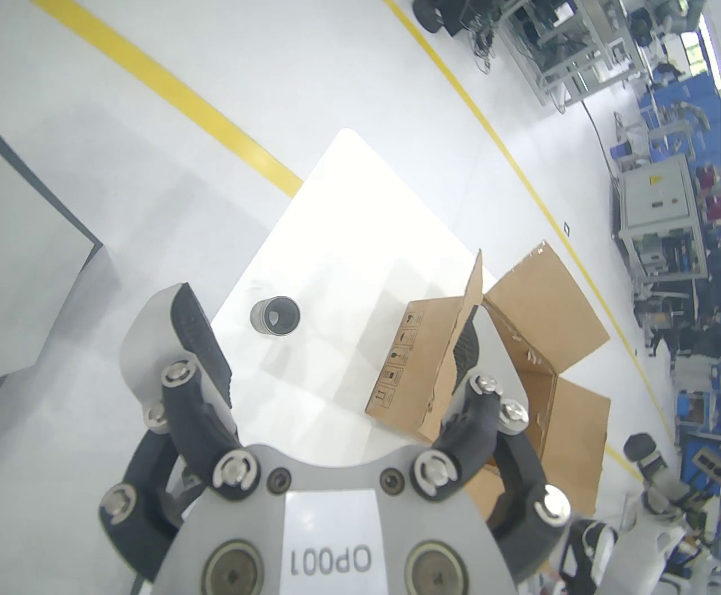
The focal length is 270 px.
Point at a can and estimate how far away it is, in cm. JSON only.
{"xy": [276, 316], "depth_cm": 34.4}
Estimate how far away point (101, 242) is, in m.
0.764
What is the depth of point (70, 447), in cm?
68.5
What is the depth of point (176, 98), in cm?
89.5
